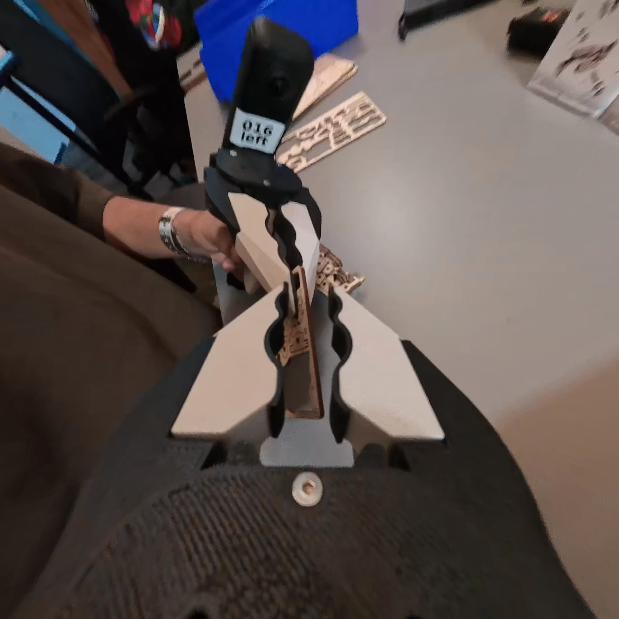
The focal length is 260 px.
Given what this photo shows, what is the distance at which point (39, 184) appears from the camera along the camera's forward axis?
0.279 meters

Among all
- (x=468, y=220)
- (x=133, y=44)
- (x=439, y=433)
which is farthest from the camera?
(x=133, y=44)

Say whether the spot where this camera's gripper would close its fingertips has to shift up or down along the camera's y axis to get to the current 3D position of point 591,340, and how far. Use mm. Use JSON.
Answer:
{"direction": "down", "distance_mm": 37}

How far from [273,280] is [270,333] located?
0.233 feet

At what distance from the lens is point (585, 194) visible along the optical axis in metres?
0.226

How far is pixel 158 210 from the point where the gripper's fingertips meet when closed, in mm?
255

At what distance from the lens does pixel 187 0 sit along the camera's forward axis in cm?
70.9

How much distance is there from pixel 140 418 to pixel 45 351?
22.3 centimetres

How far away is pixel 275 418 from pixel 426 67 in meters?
0.506

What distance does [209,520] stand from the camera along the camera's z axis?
46mm

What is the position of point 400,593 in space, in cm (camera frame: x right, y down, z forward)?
(1.3, 4.2, 3.8)

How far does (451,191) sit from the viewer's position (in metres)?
0.275

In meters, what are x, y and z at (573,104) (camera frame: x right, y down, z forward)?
(0.264, -0.205, 0.260)

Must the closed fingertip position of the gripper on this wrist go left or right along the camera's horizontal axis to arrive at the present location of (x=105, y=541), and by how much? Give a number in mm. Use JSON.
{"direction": "left", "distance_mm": 35}

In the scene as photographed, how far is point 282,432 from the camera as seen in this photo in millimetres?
241

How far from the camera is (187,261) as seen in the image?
521mm

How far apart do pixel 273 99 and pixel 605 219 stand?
0.921ft

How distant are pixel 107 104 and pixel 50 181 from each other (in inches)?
45.85

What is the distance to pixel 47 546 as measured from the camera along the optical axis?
0.567ft

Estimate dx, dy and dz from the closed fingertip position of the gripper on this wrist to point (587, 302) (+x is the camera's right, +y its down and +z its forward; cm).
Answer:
(21.0, 0.9, 4.3)

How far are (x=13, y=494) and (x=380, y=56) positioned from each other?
2.156ft

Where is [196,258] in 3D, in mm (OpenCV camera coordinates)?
(-136, -61, 314)

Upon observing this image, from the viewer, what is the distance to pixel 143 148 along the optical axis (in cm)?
99.0

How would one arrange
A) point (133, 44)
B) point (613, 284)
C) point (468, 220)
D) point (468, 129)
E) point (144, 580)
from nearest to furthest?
point (144, 580)
point (613, 284)
point (468, 220)
point (468, 129)
point (133, 44)

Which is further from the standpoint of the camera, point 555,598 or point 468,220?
point 468,220

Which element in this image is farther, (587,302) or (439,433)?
(587,302)

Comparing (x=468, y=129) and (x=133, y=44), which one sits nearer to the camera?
(x=468, y=129)
